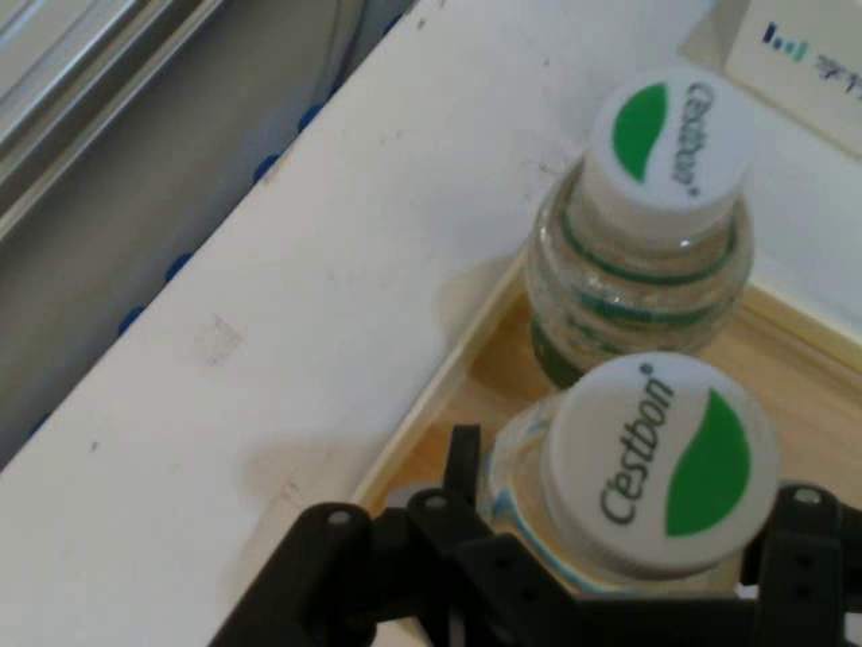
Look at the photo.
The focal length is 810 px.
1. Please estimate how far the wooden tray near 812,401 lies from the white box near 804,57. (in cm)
Around 13.6 cm.
